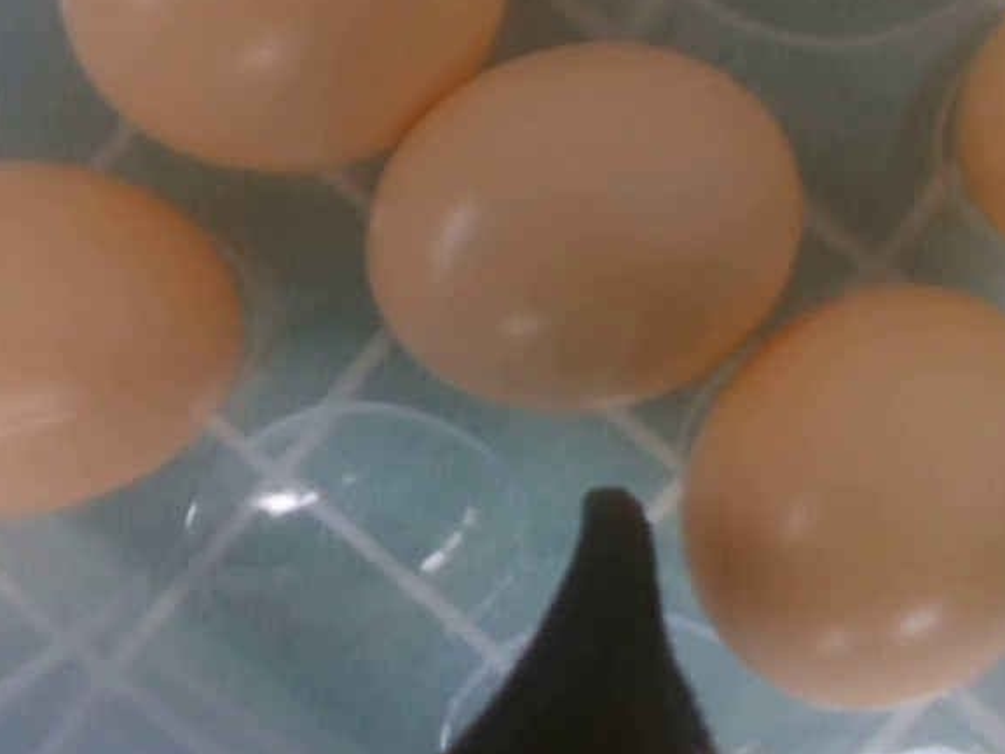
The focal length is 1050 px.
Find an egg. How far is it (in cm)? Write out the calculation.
Pixel: (881, 501)
Edge pixels: (785, 690), (979, 302)
Apparent size = √((979 − 785)² + (690 − 302)²) = 434 px
Physical size ≈ 5.1 cm
Depth = focal length × physical size ÷ apparent size = 1050 × 5.1 ÷ 434 = 12.3 cm
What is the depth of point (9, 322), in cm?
12.4
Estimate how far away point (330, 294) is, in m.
0.160
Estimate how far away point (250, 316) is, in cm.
16.1
